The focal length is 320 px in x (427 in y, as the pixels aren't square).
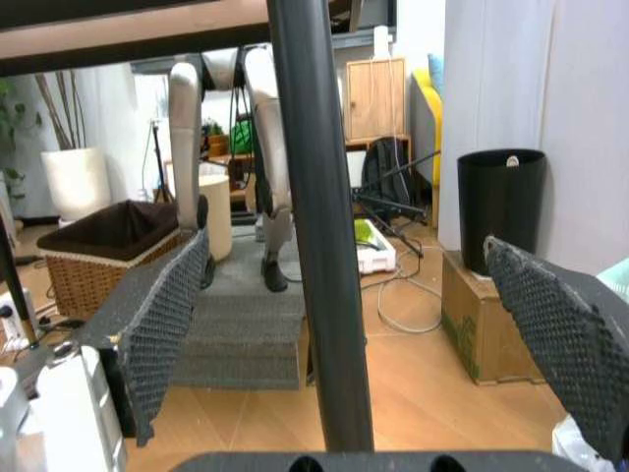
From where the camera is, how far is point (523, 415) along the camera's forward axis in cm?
76.9

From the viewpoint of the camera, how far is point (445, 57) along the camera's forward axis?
1.536 metres

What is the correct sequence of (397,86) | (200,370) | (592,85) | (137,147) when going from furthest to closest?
(137,147) → (397,86) → (200,370) → (592,85)

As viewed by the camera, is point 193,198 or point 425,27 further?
point 425,27

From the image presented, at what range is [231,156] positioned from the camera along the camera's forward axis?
7.257 ft

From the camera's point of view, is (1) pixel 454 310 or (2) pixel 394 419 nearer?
(2) pixel 394 419

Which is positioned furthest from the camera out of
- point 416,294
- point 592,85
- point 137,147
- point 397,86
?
point 137,147

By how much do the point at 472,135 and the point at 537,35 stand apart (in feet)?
1.376

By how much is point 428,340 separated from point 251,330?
573 mm

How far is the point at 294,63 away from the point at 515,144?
0.993 meters

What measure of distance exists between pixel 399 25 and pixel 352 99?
1.823 feet

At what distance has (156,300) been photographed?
0.260 feet

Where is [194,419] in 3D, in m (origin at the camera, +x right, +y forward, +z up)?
(-0.318, 0.852, -0.377)

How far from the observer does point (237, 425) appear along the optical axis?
32.41 inches

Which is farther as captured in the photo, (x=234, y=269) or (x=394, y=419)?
(x=234, y=269)

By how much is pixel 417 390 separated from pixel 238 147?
69.18 inches

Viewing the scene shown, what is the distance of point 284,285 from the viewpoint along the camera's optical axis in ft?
3.813

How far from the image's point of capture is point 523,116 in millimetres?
947

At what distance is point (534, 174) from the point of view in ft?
2.644

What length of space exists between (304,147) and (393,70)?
204.7 cm

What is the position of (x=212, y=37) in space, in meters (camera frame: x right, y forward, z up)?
(-0.270, 0.866, 0.397)

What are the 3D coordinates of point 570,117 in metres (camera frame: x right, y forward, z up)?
(0.622, 0.764, 0.207)

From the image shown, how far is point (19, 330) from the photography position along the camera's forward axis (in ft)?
3.925
